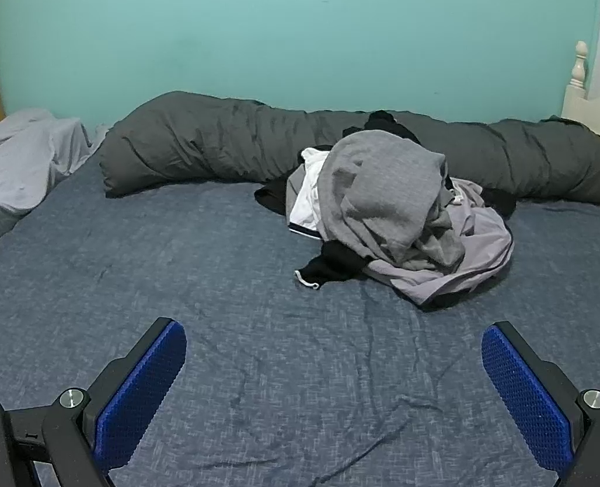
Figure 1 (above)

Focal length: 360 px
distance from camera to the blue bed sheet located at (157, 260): 77 cm.
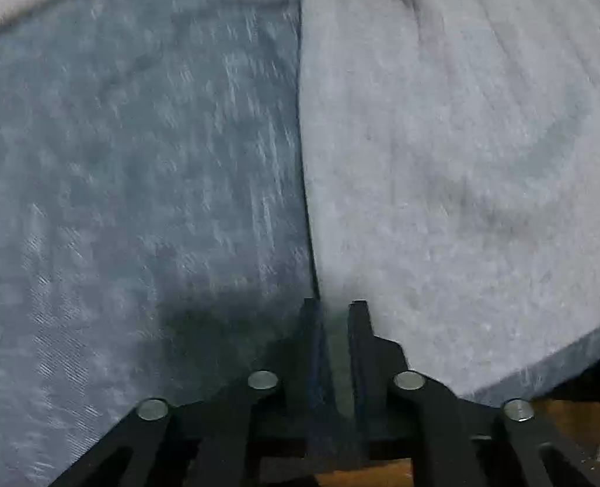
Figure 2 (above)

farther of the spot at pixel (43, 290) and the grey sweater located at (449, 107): The grey sweater located at (449, 107).
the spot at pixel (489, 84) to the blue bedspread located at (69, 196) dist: 28 cm.
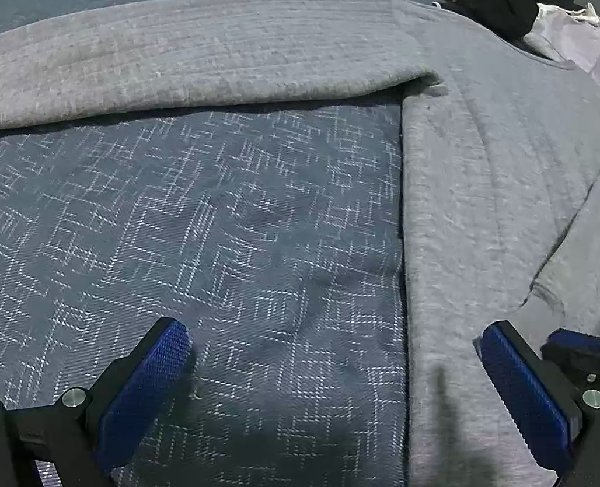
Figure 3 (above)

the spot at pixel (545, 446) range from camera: 6 cm.
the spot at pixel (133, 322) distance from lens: 13 cm.
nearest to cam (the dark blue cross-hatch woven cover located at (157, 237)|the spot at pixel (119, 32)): The dark blue cross-hatch woven cover located at (157, 237).
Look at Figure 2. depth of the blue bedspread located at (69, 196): 14 cm.
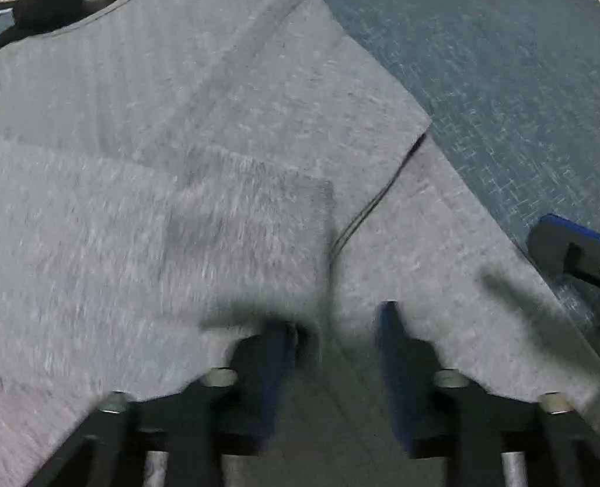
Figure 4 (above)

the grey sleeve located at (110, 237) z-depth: 20 cm.
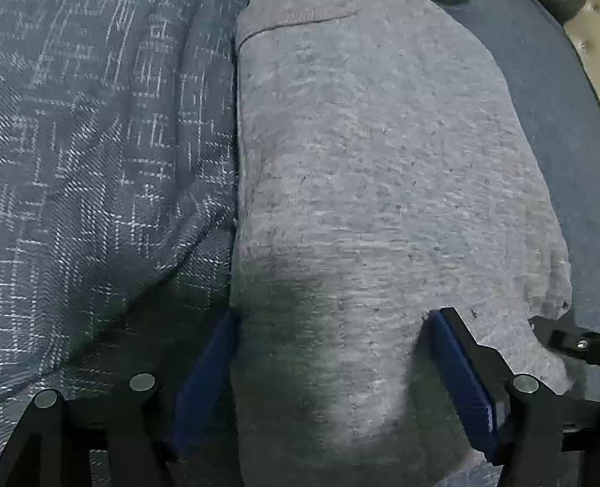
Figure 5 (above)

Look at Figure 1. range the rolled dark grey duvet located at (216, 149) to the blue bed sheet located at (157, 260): 39 cm.
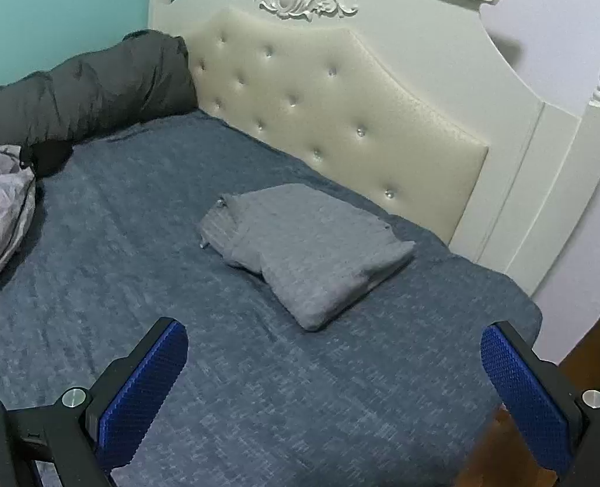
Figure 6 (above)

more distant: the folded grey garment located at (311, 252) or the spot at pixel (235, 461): The folded grey garment located at (311, 252).
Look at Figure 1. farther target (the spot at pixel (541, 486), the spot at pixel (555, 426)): The spot at pixel (541, 486).
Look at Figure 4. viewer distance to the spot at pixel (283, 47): 26 cm.
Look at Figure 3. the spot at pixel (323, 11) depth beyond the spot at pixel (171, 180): 12 cm.
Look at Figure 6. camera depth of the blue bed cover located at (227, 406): 40 cm.
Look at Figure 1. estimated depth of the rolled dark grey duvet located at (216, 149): 100 cm.
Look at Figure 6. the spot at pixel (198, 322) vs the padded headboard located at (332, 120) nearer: The spot at pixel (198, 322).
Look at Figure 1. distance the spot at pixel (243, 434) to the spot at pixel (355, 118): 99 cm.
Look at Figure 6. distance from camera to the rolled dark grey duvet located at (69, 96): 77 cm.
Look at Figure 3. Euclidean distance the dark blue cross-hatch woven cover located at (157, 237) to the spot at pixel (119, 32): 18 cm.
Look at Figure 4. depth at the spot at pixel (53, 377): 16 cm.
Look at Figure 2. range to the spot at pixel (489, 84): 22 cm.
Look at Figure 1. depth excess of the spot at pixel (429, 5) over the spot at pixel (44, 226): 19 cm.
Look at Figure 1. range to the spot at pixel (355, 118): 113 cm.
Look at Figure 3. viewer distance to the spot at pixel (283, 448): 12 cm.
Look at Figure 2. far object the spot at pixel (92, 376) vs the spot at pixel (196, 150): The spot at pixel (196, 150).
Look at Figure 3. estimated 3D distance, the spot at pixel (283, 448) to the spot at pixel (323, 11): 34 cm.
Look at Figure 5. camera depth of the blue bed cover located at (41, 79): 10 cm.
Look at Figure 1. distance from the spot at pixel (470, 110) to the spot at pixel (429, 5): 45 cm.
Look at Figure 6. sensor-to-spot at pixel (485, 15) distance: 51 cm.
